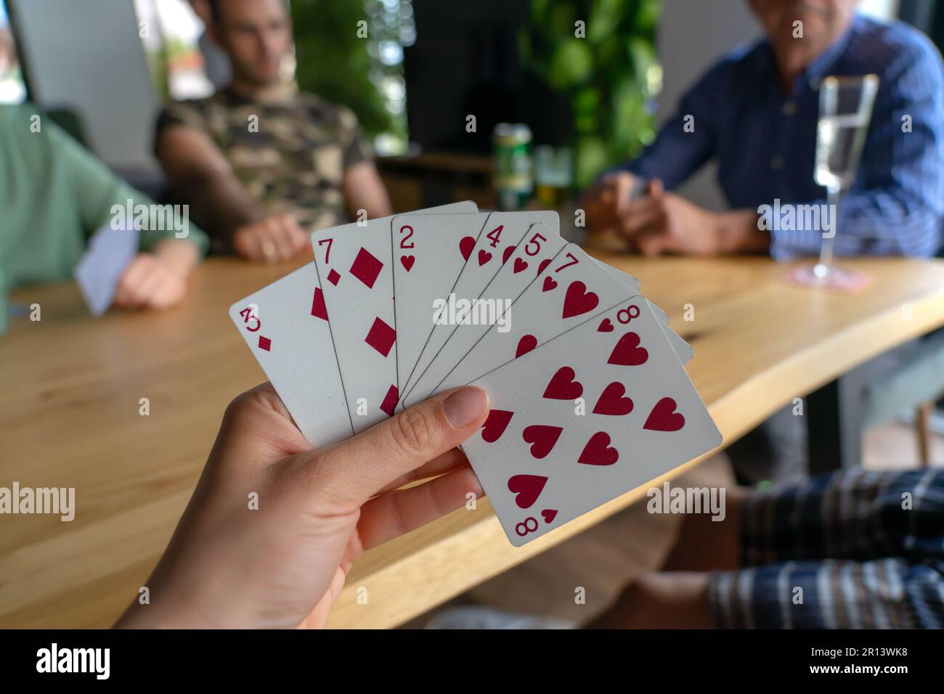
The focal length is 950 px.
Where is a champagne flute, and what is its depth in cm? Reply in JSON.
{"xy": [839, 147], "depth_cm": 102.2}
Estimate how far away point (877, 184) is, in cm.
119.2
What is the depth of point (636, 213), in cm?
115.6
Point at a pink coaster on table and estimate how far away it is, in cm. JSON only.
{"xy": [831, 279], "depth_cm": 104.8}
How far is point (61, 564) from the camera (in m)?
0.638
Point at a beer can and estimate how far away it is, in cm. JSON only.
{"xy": [513, 164], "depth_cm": 168.6}
